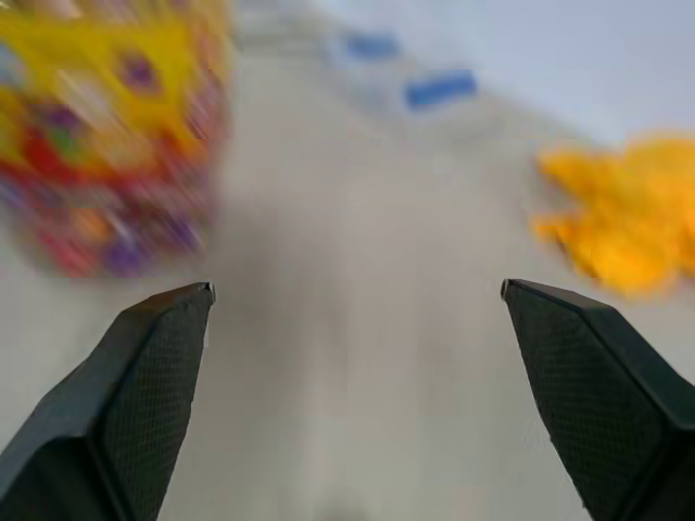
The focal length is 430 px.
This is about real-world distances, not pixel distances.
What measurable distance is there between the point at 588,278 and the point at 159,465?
315 mm

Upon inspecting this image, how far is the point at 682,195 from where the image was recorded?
31.0cm

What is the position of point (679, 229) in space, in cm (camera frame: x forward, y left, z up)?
(31.3, -25.0, 2.2)

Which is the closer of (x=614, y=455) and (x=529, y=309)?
(x=614, y=455)

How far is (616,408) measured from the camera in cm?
6.4

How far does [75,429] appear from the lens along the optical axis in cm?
5.4

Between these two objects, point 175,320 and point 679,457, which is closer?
point 679,457

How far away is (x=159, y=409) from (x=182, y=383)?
12mm

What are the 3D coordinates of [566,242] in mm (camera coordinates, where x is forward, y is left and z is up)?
(322, -170, 13)

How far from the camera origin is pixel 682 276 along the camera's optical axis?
0.318m

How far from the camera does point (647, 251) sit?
12.27 inches

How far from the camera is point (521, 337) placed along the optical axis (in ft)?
0.320

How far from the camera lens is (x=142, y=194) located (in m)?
0.216

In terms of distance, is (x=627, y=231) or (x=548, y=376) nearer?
(x=548, y=376)

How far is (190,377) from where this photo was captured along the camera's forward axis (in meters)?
0.088

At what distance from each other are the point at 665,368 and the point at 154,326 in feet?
0.262

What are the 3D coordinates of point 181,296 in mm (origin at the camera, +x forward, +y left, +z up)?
(86, 32, -8)

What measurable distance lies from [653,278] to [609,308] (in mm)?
296

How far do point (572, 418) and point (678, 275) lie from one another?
0.321m

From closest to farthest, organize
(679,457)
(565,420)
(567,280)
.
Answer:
1. (679,457)
2. (565,420)
3. (567,280)

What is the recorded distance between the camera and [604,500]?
0.218 feet

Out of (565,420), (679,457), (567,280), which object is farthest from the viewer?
(567,280)

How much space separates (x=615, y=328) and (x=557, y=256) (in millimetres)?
285
